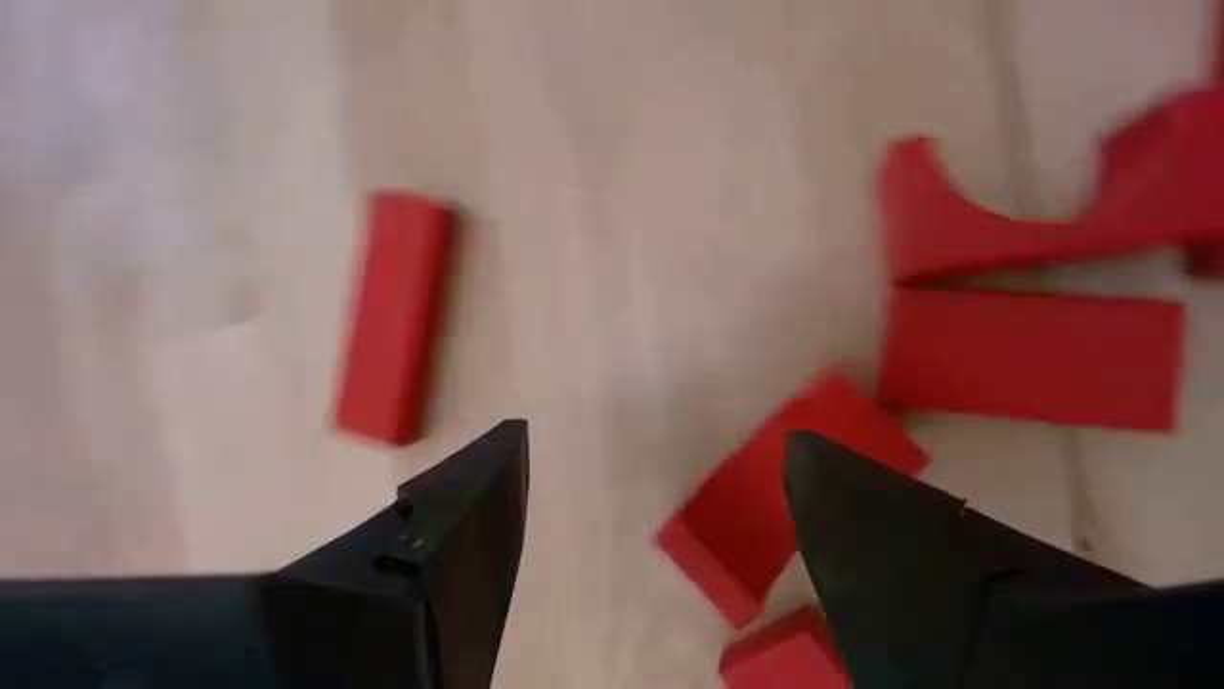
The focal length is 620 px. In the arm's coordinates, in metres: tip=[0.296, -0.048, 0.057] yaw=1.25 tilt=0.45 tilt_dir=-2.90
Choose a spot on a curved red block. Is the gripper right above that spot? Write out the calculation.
Curved red block: pixel (1158, 207)
Where the gripper would land: (712, 424)
Offset right in the image ~ 0.092 m
Offset up in the image ~ 0.047 m
Image right, in the arm's axes = (cos(yaw), sin(yaw)) = (cos(1.25), sin(1.25)) = (0.315, 0.949)
Image up, in the arm's axes = (-sin(yaw), cos(yaw)) = (-0.949, 0.315)
Move = offset right * image right + offset up * image up = 0.092 * (0.315, 0.949) + 0.047 * (-0.949, 0.315) = (-0.016, 0.102) m
Goal = tip + move = (0.296, -0.048) + (-0.016, 0.102) = (0.280, 0.054) m
Length of the move = sqrt((-0.016)**2 + 0.102**2) = 0.103 m
Lined up (within 0.02 m)? 0.103 >= 0.02, so no
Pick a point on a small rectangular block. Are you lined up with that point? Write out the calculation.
Small rectangular block: pixel (410, 221)
Where the gripper would land: (712, 424)
Offset right in the image ~ -0.086 m
Offset up in the image ~ 0.059 m
Image right, in the arm's axes = (cos(yaw), sin(yaw)) = (cos(1.25), sin(1.25)) = (0.315, 0.949)
Image up, in the arm's axes = (-sin(yaw), cos(yaw)) = (-0.949, 0.315)
Move = offset right * image right + offset up * image up = -0.086 * (0.315, 0.949) + 0.059 * (-0.949, 0.315) = (-0.083, -0.063) m
Goal = tip + move = (0.296, -0.048) + (-0.083, -0.063) = (0.213, -0.111) m
Length of the move = sqrt((-0.083)**2 + (-0.063)**2) = 0.104 m
Lined up (within 0.02 m)? 0.104 >= 0.02, so no
